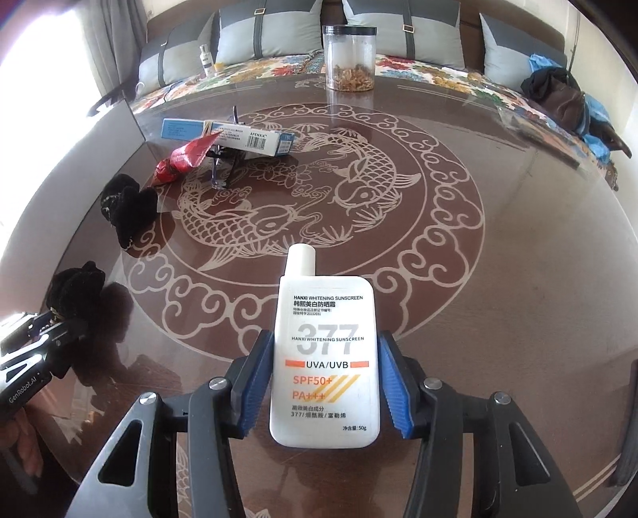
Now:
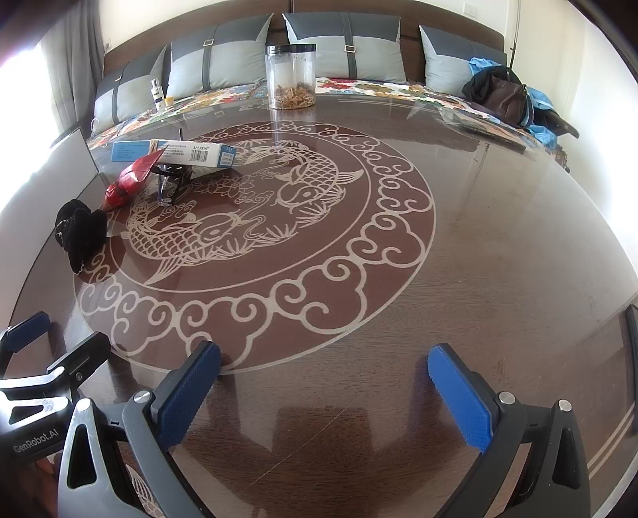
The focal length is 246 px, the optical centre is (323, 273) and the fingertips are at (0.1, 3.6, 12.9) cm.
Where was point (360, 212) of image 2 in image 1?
[414, 222]
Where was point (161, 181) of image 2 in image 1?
[215, 160]
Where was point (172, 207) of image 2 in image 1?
[226, 191]
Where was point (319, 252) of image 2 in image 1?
[371, 261]
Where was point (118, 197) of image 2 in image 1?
[168, 174]
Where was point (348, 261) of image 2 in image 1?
[397, 274]
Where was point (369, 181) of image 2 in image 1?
[426, 188]
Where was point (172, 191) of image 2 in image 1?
[226, 173]
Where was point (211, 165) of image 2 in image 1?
[269, 154]
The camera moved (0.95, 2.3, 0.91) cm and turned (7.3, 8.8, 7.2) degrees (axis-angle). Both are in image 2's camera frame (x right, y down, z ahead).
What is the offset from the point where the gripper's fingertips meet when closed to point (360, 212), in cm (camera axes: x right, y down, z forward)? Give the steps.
Same point in image 1: (414, 222)
Lens distortion: small
Corrected for the turn = (414, 222) rotated by (-7.3, -8.8, -7.2) degrees = (367, 247)
Disparity in y = 247 - 212 = 35 px
Pixels from centre = 247 - 273 = -26 px
Depth = (focal length * move down - pixels from centre * move ahead) / disparity = (246 * 2.3 - (-26) * 0.91) / 35 = (565.8 - (-23.66)) / 35 = 589.46 / 35 = 16.8 cm
Right of the camera = (x - centre x) * depth / focal length = (360 - 323) * 16.8 / 246 = 2.5 cm
Down from the camera = (y - centre y) * depth / focal length = (212 - 273) * 16.8 / 246 = -4.2 cm
Offset = (right, down, depth) - fingertips = (2.5, -4.2, 16.8) - (0.1, 3.6, 12.9) = (2.4, -7.8, 3.9) cm
Between the fingers? no
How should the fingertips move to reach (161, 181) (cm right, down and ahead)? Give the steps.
Same point in image 1: (215, 160)
Lens distortion: too large to triangulate
Estimated depth ~ 18.8 cm
Right of the camera ~ -15.7 cm
Down from the camera ~ -9.0 cm
Offset = (right, down, depth) - fingertips = (-15.7, -9.0, 18.8) - (0.1, 3.6, 12.9) = (-15.8, -12.6, 5.9) cm
Between the fingers? no
